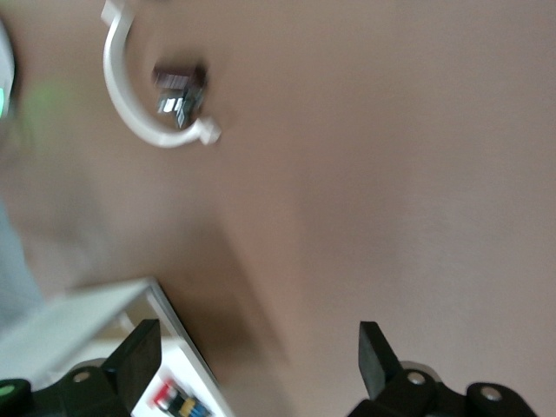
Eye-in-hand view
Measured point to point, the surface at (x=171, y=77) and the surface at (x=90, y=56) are 16.0 cm apart.
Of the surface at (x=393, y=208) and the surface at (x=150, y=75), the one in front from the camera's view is the surface at (x=393, y=208).
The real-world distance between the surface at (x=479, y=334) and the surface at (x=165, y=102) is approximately 47.3 cm.
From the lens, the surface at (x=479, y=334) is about 39.6 cm away.
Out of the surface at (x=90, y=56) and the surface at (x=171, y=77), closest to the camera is the surface at (x=171, y=77).
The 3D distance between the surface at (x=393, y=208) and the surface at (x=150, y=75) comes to 34.5 cm.
